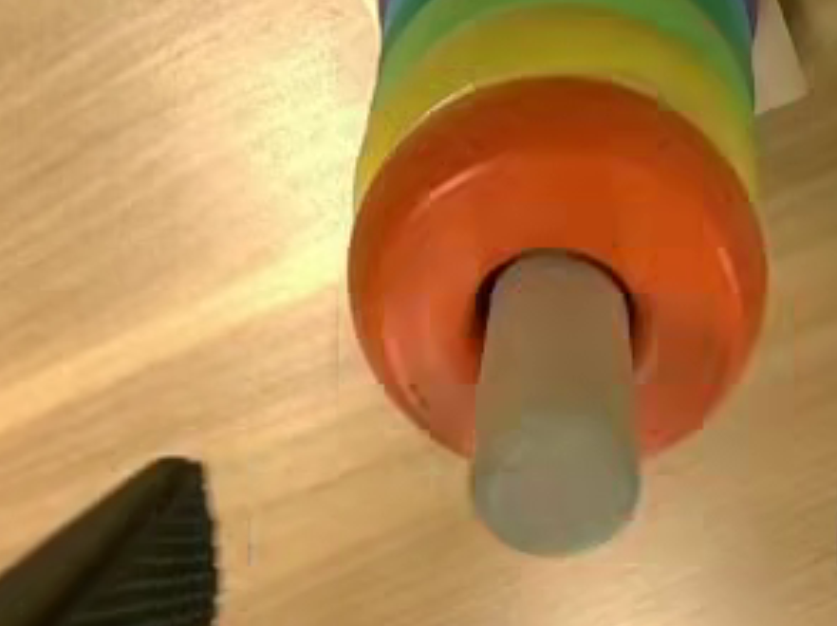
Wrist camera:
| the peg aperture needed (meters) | 0.013 |
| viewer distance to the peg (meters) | 0.087 |
